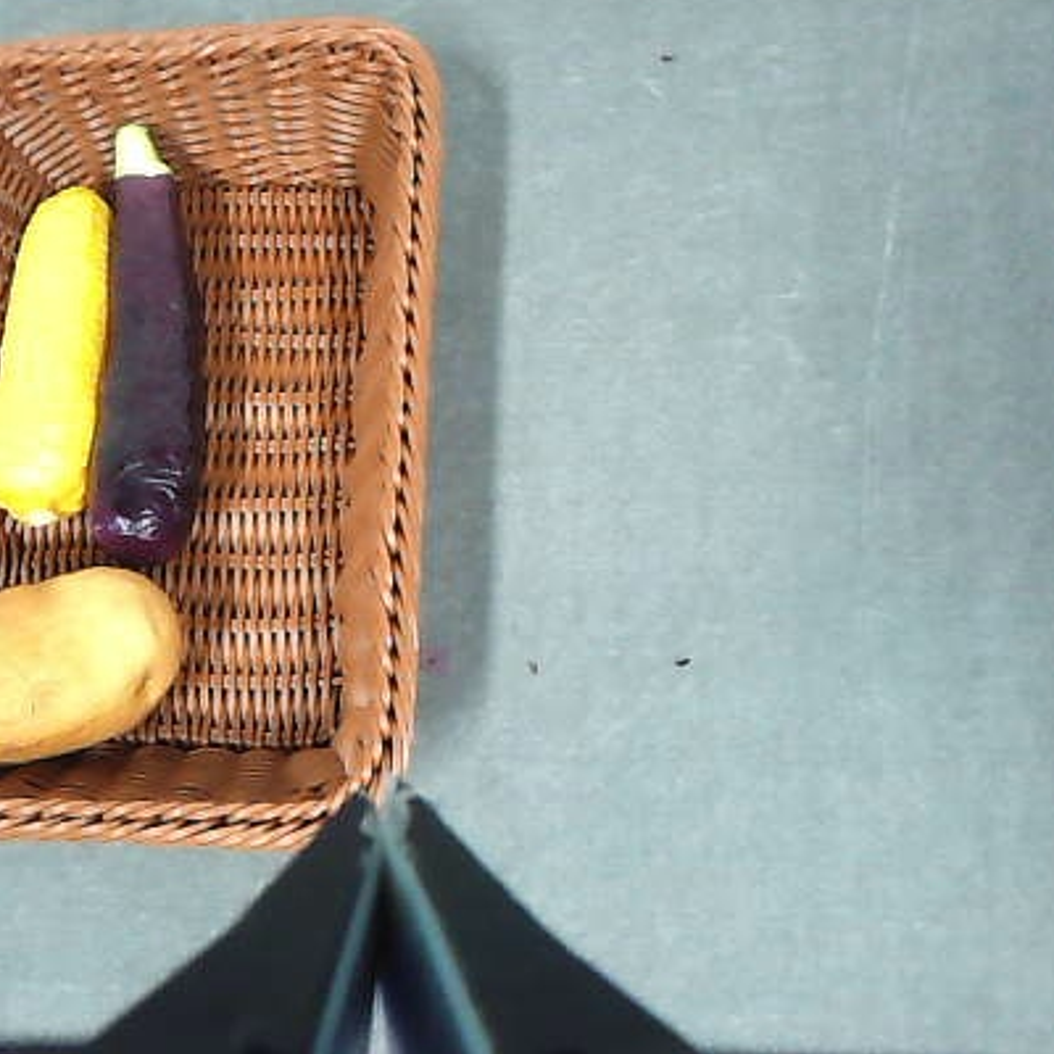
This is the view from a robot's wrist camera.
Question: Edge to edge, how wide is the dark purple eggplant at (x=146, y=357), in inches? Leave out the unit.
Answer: 1.2

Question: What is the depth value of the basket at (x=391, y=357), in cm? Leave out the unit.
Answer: 40.5

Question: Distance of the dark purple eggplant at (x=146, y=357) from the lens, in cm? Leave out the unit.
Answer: 42.5

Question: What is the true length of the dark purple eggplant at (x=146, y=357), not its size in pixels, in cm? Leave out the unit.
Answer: 14.8

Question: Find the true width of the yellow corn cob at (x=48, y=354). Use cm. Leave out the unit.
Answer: 3.8

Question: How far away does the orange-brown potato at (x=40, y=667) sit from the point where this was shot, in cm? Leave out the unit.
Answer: 38.3

